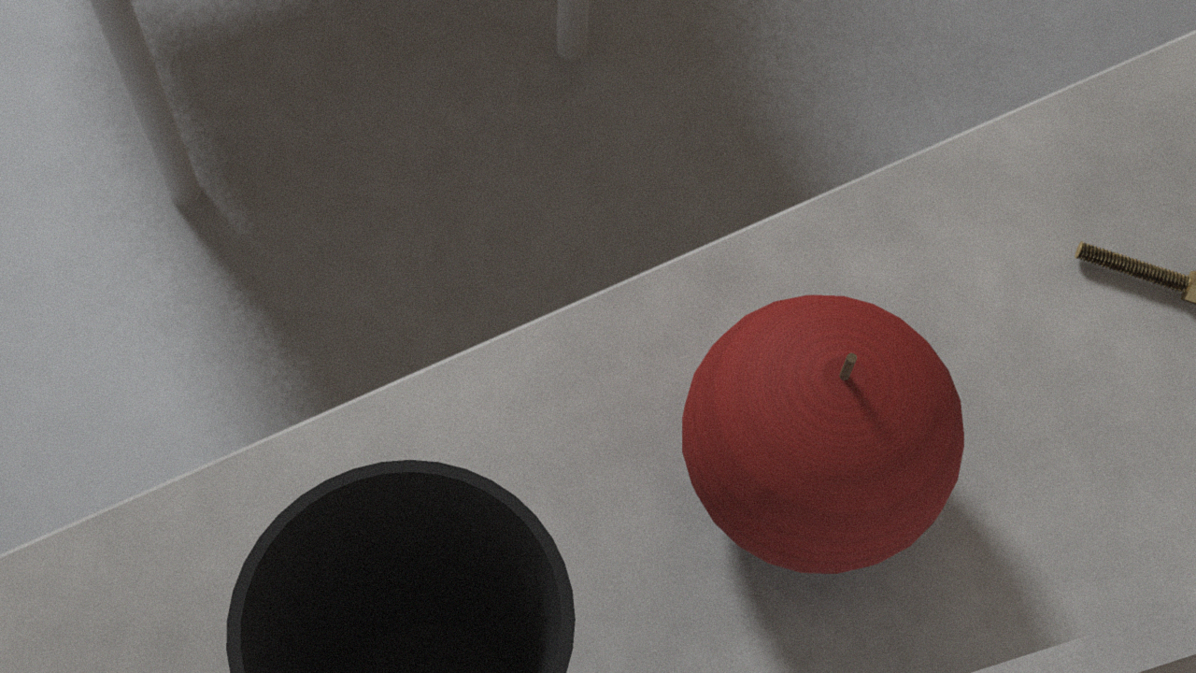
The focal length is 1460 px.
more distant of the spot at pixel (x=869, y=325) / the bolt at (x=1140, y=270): the bolt at (x=1140, y=270)
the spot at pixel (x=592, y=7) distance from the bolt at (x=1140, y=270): 1009 millimetres
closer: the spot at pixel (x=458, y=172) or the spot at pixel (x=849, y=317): the spot at pixel (x=849, y=317)
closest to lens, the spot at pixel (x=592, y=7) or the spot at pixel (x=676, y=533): the spot at pixel (x=676, y=533)
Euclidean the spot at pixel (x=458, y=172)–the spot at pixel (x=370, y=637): 950 millimetres
